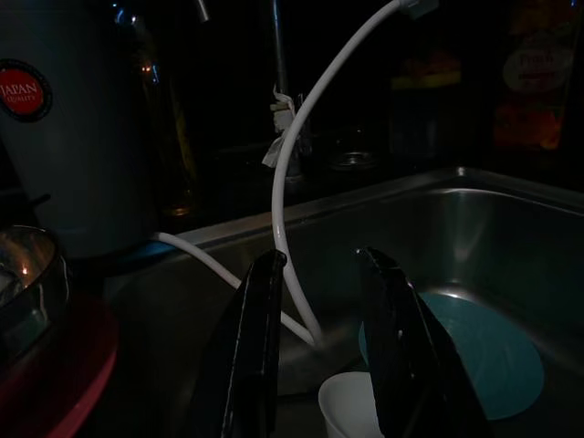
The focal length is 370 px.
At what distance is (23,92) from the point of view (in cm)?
30.2

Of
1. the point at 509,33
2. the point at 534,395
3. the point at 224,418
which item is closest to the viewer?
the point at 224,418

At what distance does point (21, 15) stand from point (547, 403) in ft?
1.99

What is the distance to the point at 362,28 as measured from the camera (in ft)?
1.26

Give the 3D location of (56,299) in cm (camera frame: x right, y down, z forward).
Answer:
(-11.6, 4.1, 18.7)

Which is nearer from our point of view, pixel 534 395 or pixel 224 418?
pixel 224 418

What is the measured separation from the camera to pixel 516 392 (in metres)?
0.42

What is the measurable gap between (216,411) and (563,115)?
24.67 inches

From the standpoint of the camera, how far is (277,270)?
0.10 m

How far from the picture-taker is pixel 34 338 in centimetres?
17.3

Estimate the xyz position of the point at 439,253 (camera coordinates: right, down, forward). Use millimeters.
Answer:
(216, 55, 561)

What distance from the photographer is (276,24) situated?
446 millimetres

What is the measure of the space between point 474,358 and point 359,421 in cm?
18.3

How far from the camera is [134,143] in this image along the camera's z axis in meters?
0.37

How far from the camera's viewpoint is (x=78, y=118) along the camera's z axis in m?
0.32

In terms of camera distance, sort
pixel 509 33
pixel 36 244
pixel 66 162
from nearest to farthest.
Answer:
pixel 36 244
pixel 66 162
pixel 509 33

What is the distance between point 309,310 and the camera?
0.33 m

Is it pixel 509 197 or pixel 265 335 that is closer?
pixel 265 335

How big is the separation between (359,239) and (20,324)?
1.302ft

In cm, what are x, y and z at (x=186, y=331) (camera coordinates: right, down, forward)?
(-12.0, 13.1, 42.9)

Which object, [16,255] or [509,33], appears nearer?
[16,255]

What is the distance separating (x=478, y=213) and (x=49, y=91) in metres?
0.51

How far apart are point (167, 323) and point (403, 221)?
0.33 metres
